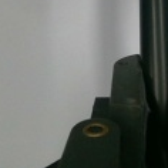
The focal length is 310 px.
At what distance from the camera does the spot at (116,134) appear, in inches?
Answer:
2.7 in.
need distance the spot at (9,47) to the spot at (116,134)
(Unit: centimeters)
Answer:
10.5 cm.
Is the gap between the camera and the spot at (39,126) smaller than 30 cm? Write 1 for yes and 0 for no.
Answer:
1
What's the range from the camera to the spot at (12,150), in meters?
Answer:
0.147 m.
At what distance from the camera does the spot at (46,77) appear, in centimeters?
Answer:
15.1 cm.
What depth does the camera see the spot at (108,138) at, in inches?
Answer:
2.6 in.
